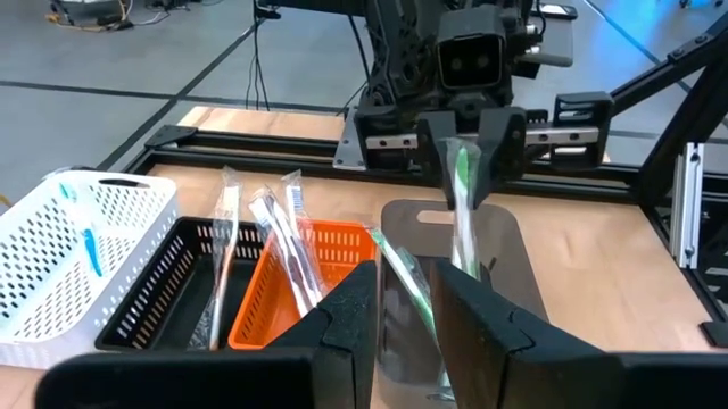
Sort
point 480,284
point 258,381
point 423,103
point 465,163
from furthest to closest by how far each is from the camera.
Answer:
point 423,103 > point 465,163 > point 480,284 > point 258,381

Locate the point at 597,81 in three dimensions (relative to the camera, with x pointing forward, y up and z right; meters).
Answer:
(2.765, 0.962, 1.749)

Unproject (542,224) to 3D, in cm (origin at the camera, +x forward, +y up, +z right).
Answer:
(48.2, -2.1, 23.0)

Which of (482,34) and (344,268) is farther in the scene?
(344,268)

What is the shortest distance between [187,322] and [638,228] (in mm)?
557

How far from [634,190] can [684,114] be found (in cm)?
11.6

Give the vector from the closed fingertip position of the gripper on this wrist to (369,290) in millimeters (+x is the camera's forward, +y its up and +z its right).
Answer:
(-26, 1, -10)

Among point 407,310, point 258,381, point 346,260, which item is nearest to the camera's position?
point 258,381

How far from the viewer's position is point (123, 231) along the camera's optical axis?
44.6 centimetres

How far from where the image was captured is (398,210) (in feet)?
1.286

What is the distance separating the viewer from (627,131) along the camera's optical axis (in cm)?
222.4

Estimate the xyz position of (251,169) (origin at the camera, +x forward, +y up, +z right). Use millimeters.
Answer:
(550, 57, -172)

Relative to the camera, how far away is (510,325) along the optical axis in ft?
0.218

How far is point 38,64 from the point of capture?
290.1 cm

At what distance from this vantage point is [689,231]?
0.436m

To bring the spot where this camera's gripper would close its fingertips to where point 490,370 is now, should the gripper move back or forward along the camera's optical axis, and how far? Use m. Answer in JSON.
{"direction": "back", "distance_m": 0.044}

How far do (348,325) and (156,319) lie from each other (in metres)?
0.365

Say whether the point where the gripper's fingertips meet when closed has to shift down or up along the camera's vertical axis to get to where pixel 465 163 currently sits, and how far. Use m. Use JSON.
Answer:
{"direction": "up", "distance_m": 0.046}

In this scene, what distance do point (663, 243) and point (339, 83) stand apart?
2.480m

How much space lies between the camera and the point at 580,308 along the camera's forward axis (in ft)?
1.284

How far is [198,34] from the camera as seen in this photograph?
11.250ft

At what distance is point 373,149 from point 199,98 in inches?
101.44

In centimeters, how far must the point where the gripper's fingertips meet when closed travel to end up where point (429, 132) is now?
16.7

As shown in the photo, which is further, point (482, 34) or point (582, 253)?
point (582, 253)

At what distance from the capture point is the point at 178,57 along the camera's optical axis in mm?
3040

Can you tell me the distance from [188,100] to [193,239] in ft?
7.976

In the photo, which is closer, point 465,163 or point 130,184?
point 465,163
